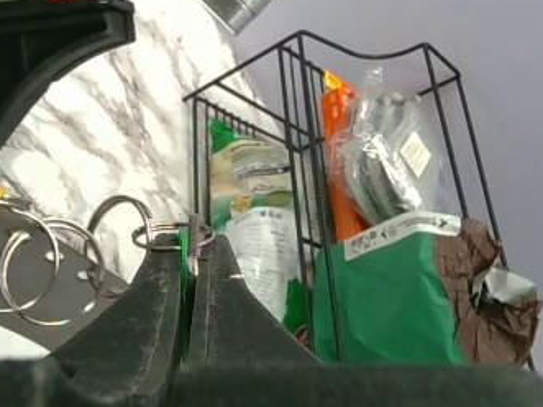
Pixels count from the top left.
The camera sees point [138, 322] at a depth of 0.093 metres.
The camera sees point [319, 340] at a depth of 0.534 metres.
The camera sees point [91, 347] at a depth of 0.084 metres.
